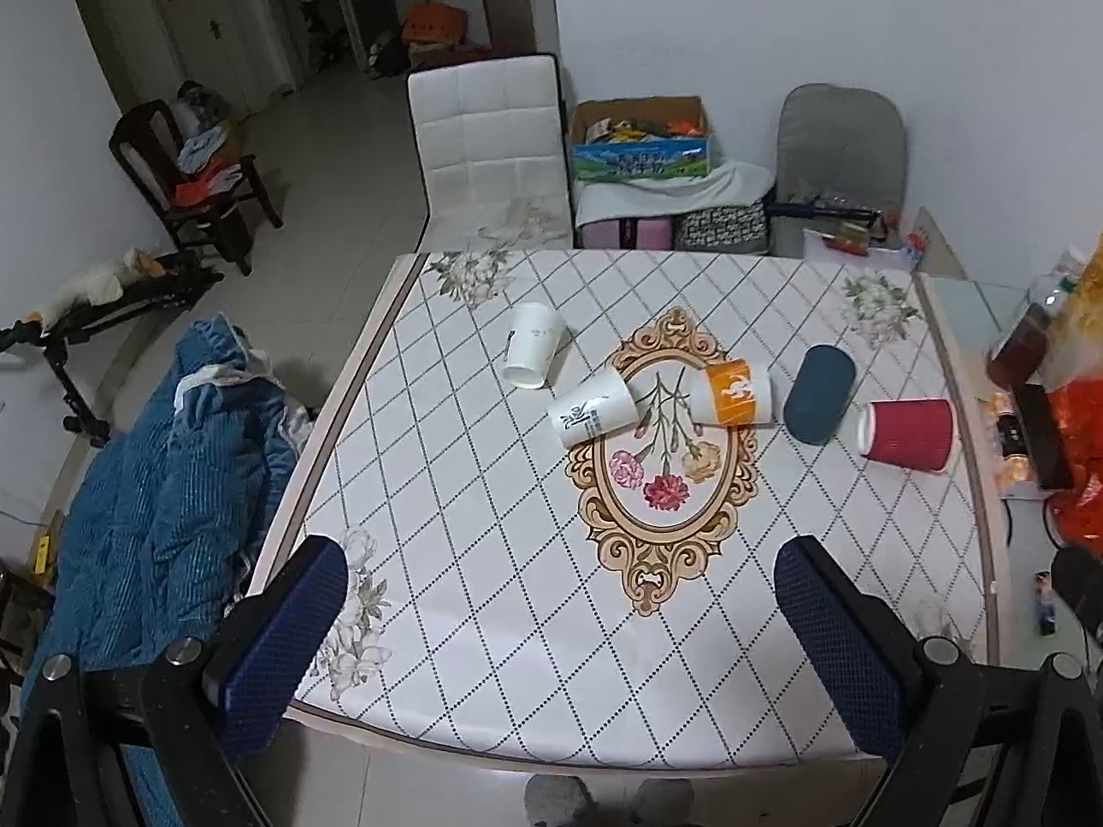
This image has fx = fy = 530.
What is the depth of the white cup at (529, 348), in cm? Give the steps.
True size ≈ 10.6 cm
Edges: (517, 386), (544, 304)
Size in pixels = √((544 − 517)² + (386 − 304)²) = 86 px
Distance from the camera = focal length × true size ÷ size in pixels = 530 × 10.6 ÷ 86 = 65.3 cm
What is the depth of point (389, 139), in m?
2.719
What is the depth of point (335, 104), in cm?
327.9
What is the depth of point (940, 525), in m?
0.476
